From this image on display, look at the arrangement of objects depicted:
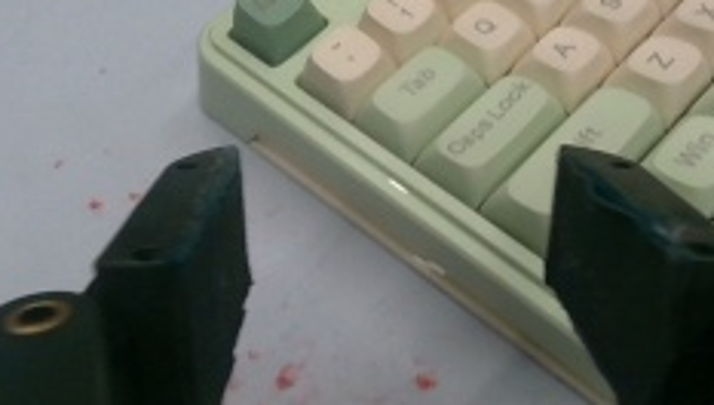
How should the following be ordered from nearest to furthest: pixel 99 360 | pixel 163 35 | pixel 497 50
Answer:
pixel 99 360 < pixel 497 50 < pixel 163 35

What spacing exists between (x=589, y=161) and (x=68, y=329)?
7.6 cm

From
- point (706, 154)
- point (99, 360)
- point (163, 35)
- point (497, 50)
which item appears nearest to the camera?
point (99, 360)

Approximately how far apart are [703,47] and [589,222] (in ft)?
0.258

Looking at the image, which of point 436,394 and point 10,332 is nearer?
point 10,332

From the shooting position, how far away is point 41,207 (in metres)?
0.198

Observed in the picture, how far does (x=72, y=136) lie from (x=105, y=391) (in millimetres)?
166

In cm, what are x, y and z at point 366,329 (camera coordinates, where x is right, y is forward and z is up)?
(0.2, 15.6, -3.0)

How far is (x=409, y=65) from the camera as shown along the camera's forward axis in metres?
0.156

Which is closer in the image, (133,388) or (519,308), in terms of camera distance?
(133,388)

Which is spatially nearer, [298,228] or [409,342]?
[409,342]

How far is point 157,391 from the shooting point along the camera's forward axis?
80 millimetres

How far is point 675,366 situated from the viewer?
3.11 inches

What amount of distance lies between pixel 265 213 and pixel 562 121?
8.0 cm

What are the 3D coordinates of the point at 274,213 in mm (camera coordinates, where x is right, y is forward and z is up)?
(-22, 181, -3)

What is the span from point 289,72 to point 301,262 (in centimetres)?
4.8

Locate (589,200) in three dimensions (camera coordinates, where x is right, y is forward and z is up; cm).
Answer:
(3.4, 9.5, 0.0)

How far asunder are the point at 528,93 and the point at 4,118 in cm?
17.3

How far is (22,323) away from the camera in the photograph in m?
0.075

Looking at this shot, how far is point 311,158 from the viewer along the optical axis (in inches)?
6.60

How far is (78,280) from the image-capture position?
180 millimetres

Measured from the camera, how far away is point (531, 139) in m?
0.145

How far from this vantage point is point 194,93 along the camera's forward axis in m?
0.214
